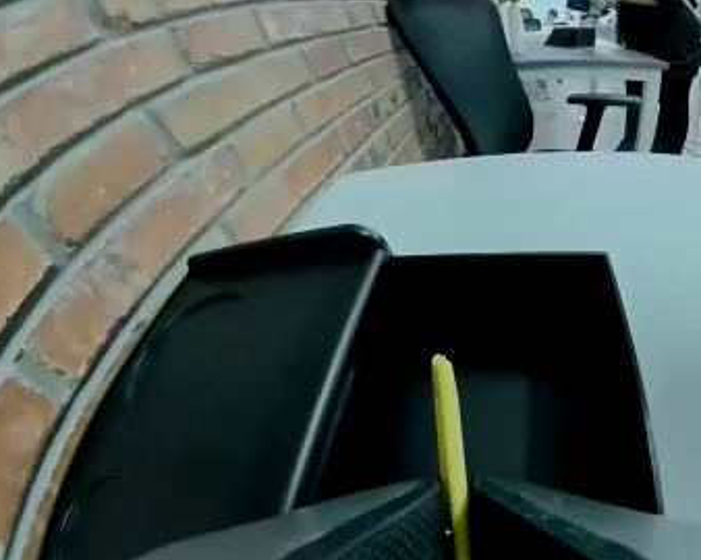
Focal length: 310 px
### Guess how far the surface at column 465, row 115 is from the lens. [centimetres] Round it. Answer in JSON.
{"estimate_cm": 73}

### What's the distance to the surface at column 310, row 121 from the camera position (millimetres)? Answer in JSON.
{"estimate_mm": 430}

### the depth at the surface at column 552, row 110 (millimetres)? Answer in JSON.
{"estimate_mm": 1387}

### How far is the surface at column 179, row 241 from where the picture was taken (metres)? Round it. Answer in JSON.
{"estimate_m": 0.29}

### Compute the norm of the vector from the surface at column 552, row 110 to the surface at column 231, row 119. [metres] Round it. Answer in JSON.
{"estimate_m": 1.75}

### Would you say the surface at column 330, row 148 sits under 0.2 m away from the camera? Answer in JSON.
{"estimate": false}

